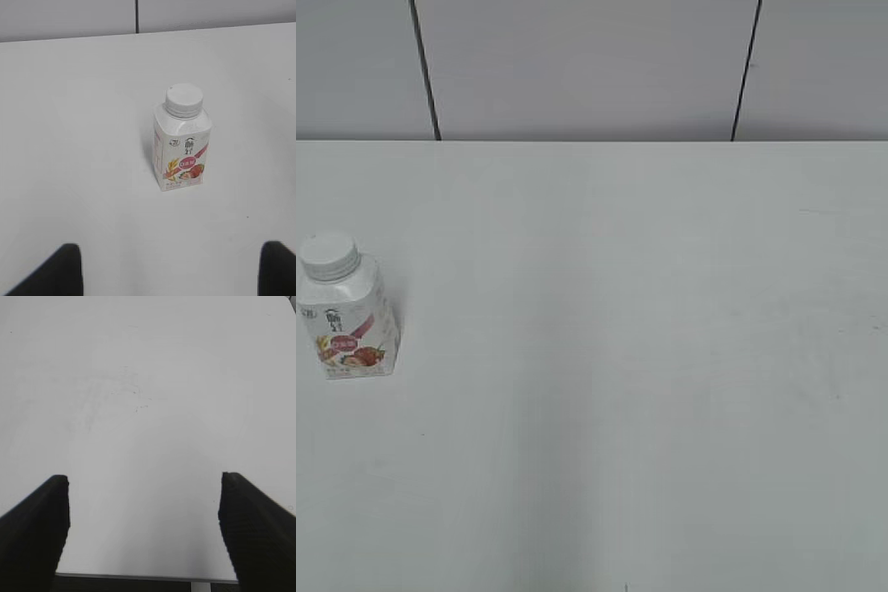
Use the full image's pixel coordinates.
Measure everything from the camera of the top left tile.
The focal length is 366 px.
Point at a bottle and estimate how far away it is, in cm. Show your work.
Location: (182, 154)
Edges: (153, 137), (209, 138)
Size in pixels = √((209 − 153)² + (138 − 137)²) = 56 px
True size ≈ 5.7 cm
Depth = focal length × true size ÷ size in pixels = 366 × 5.7 ÷ 56 = 37.3 cm
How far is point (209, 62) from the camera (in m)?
0.621
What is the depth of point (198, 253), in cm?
38.0
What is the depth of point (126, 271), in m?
0.366
